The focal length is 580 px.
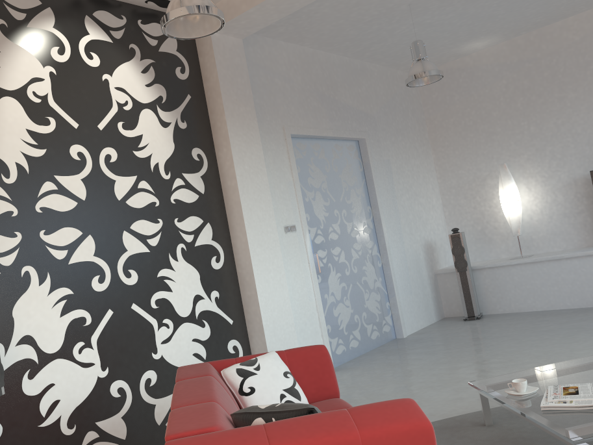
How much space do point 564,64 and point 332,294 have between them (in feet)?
13.7

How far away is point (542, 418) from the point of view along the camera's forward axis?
8.97ft

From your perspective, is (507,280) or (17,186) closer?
(17,186)

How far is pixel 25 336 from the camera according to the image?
3.62m

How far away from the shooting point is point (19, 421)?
11.5 ft

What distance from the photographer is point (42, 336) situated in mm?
3697

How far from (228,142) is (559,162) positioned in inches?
181

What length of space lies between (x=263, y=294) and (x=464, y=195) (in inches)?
169

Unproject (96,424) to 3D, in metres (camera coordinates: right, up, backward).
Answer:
(-1.34, -1.35, -3.87)

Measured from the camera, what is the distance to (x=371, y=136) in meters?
7.20

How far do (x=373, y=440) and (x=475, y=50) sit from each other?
6987 mm

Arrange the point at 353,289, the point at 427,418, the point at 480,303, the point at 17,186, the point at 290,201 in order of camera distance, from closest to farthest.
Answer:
the point at 427,418 < the point at 17,186 < the point at 290,201 < the point at 353,289 < the point at 480,303

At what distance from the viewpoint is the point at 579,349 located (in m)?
4.96

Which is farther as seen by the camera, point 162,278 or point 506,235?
point 506,235

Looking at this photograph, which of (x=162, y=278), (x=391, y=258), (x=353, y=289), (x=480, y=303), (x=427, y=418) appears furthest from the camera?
(x=480, y=303)

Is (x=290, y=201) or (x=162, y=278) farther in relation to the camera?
(x=290, y=201)

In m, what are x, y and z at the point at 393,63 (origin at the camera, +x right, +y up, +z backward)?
(1.31, 2.14, -7.74)

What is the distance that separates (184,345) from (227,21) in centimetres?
272

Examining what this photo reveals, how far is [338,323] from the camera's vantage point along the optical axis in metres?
6.21

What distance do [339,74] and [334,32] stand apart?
2.53 ft

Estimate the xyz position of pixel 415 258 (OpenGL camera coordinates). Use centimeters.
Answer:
(155, -48, -753)

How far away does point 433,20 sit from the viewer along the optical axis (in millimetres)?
6350

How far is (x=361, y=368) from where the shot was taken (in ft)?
19.0
